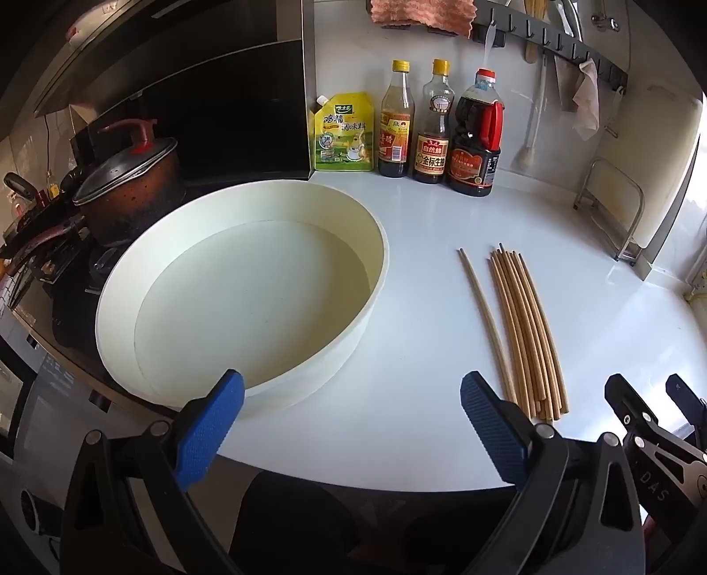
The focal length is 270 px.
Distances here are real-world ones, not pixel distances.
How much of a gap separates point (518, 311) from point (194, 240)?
417mm

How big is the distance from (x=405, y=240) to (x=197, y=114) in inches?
20.51

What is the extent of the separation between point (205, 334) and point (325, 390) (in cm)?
12.2

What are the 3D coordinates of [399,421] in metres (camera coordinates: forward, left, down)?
(0.198, -0.037, 0.100)

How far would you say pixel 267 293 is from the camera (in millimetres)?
258

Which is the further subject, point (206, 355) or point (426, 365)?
point (426, 365)

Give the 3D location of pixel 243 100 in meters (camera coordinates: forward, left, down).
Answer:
(0.400, 0.217, -0.389)

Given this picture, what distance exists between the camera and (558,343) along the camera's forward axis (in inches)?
9.52

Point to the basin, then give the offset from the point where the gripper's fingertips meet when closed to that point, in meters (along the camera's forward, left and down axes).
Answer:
(238, 292), offset (0.128, 0.116, -0.039)

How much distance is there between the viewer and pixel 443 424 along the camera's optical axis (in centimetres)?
19.4

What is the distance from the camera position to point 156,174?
0.264 meters

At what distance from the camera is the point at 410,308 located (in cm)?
27.9

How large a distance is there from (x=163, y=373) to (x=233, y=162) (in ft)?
1.617

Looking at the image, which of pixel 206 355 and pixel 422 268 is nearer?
pixel 206 355

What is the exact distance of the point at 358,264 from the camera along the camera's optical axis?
0.287 m

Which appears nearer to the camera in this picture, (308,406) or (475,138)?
(308,406)

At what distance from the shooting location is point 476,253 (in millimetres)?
347

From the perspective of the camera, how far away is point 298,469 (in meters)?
0.170
